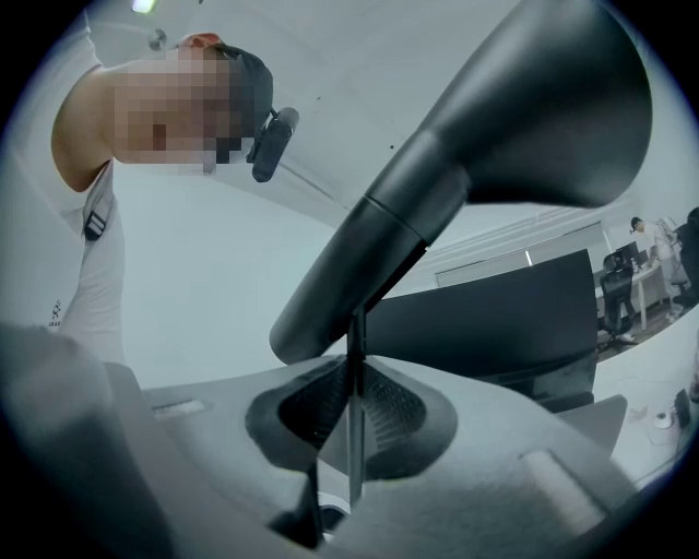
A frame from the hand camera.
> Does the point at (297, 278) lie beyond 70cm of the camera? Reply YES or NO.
YES.
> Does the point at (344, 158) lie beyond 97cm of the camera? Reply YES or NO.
YES.
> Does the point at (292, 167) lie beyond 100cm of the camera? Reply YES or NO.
YES.
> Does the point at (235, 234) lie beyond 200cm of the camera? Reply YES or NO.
NO.
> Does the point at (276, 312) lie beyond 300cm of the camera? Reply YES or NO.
NO.
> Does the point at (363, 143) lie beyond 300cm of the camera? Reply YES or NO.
NO.
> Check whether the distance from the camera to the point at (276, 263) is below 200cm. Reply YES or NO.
YES.
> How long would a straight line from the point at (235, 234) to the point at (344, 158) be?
About 201cm.
